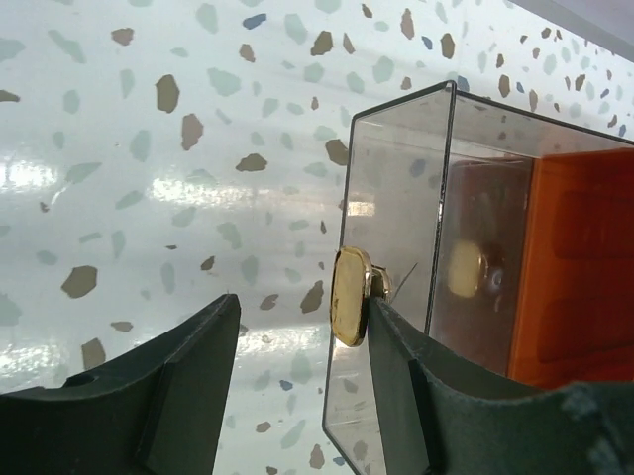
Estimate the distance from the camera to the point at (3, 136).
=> about 18.3 cm
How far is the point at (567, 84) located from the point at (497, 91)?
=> about 10.0 cm
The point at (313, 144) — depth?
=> about 25.7 cm
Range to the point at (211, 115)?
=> about 22.6 cm
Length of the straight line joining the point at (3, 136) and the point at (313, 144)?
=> about 16.5 cm
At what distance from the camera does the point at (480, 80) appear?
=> about 32.0 cm
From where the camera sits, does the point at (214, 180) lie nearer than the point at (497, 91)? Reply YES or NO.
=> YES
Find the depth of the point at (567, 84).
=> about 37.2 cm
